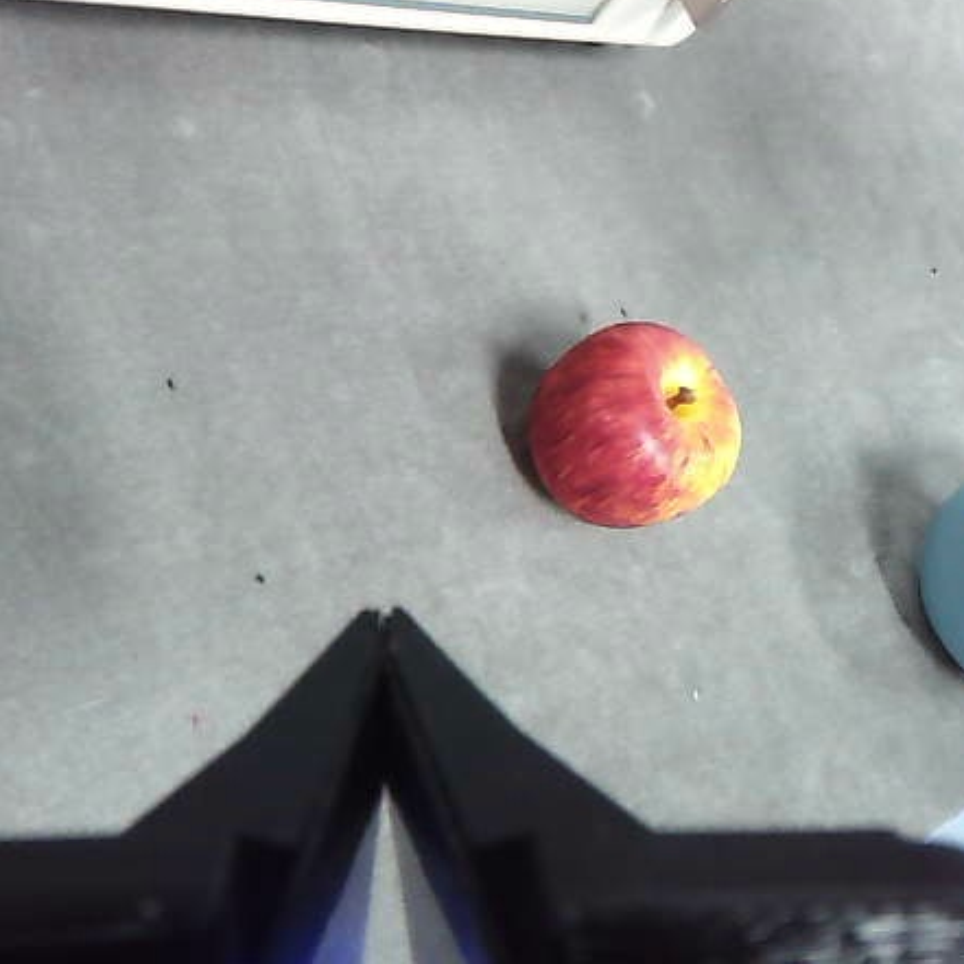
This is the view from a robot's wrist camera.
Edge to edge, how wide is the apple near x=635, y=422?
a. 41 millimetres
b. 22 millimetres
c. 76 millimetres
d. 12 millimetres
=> c.
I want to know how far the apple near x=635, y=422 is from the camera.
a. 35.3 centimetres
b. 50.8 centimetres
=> a.
